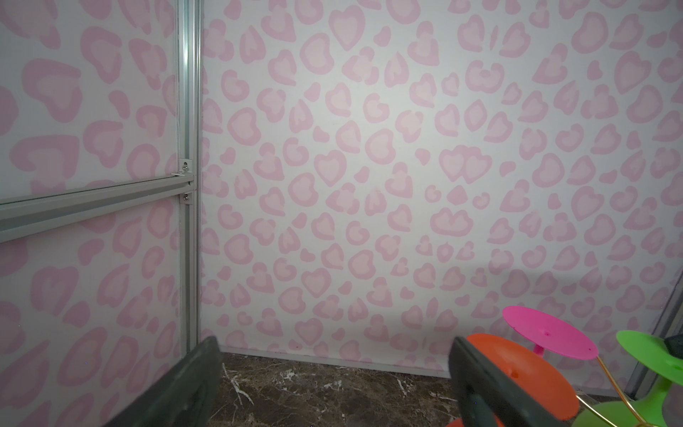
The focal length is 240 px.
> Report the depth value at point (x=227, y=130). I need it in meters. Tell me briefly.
Along the camera's viewing axis, point (x=227, y=130) is 0.516 m out.
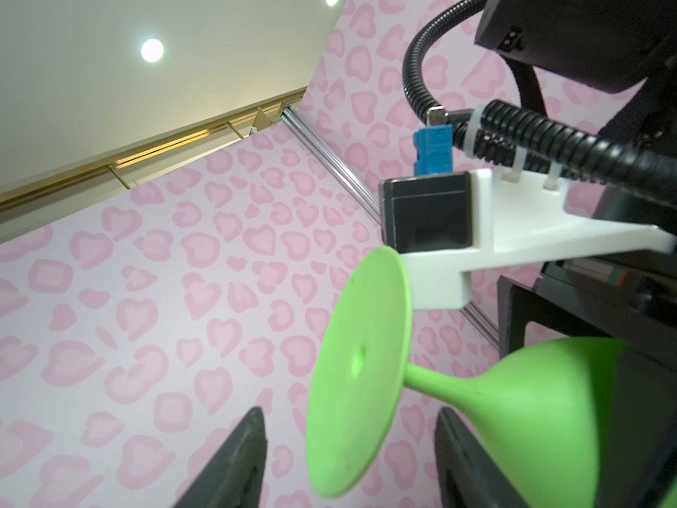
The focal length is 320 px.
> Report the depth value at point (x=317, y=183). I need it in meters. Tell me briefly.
Along the camera's viewing axis, point (x=317, y=183) is 0.825 m out.
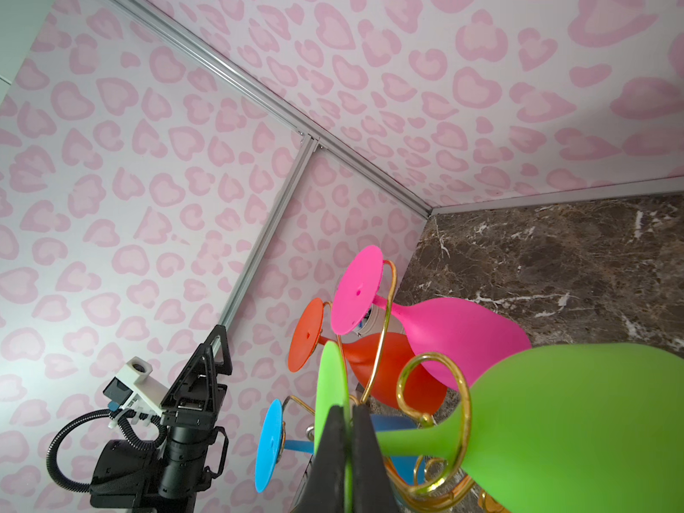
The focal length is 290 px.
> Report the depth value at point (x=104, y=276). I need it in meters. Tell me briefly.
Along the camera's viewing axis, point (x=104, y=276) is 0.651 m out.
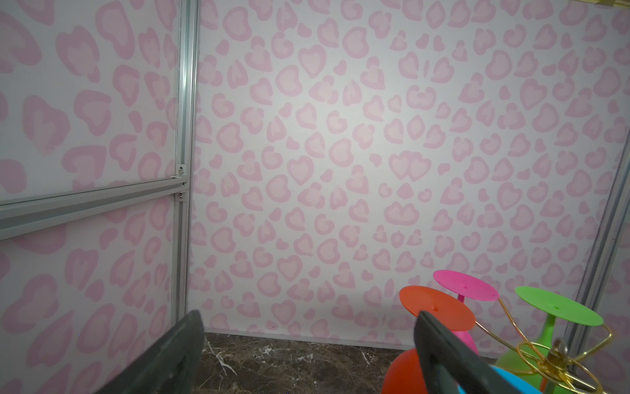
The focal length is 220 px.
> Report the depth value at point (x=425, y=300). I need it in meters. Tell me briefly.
Along the camera's viewing axis, point (x=425, y=300) is 0.265 m out.
